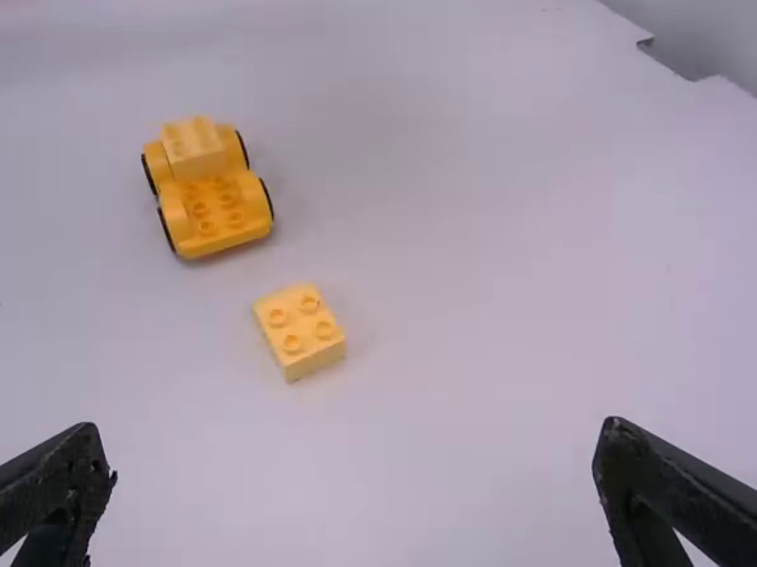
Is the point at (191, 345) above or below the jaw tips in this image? above
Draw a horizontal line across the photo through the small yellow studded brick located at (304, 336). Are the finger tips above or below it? below
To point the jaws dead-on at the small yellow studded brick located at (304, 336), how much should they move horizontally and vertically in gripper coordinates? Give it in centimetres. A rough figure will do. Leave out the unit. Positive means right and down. -2, 6
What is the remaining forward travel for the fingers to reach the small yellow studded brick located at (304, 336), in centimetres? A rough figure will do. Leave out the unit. 13
